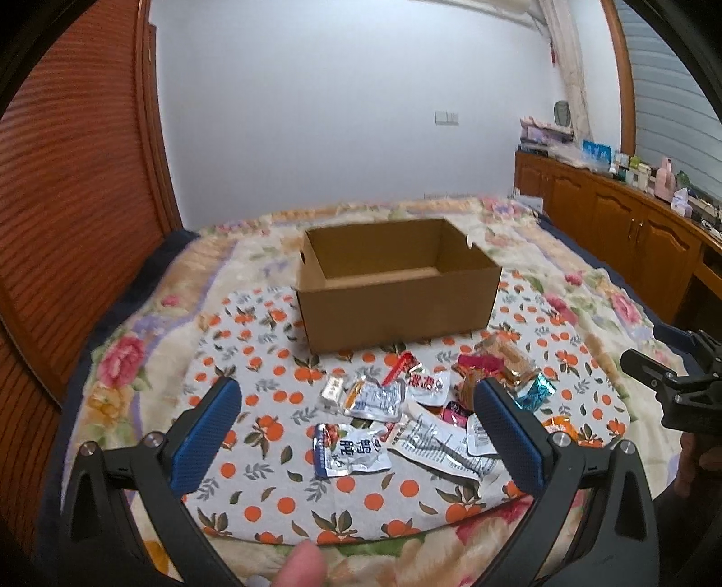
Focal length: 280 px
farther from viewpoint pixel [540, 305] vs pixel [212, 476]: Pixel [540, 305].
measured depth of pixel [483, 208]: 105.4 cm.
greater camera distance (pixel [365, 163], pixel [242, 239]): Pixel [365, 163].
pixel [574, 323] camera distance: 46.0 cm.
pixel [413, 157] z distance from camera: 171.0 cm.
